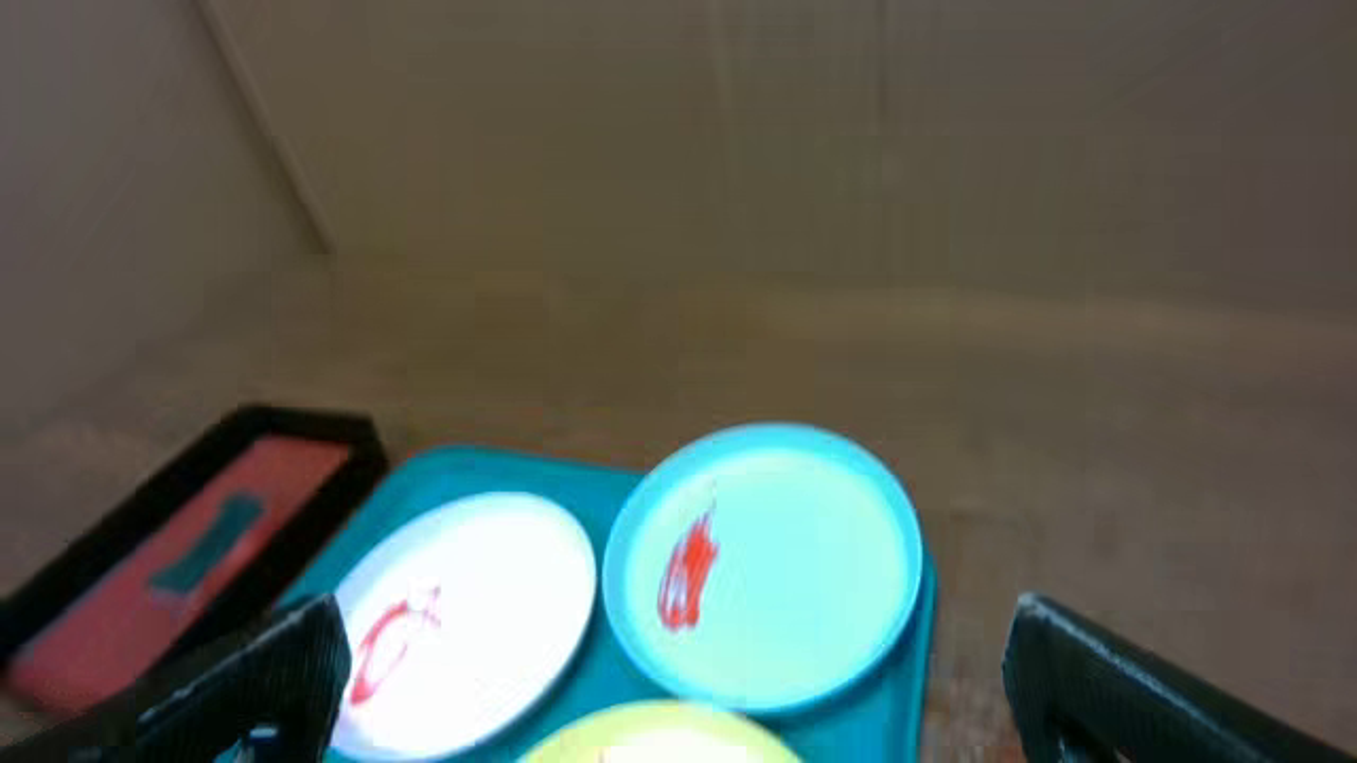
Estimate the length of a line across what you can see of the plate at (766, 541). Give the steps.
Real size ≈ 18.1 cm
Opposite edges: (613, 529), (912, 603)
Apparent size = √((912 - 613)² + (603 - 529)²) = 308 px
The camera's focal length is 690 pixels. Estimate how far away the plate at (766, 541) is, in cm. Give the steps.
Depth = focal length · real size / apparent size = 690 · 18.1 / 308 = 40.5 cm
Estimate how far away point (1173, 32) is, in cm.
44.1
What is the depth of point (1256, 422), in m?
0.429
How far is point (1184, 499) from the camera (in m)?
0.398
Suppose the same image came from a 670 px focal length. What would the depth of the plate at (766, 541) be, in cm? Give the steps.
Depth = focal length · real size / apparent size = 670 · 18.1 / 308 = 39.4 cm
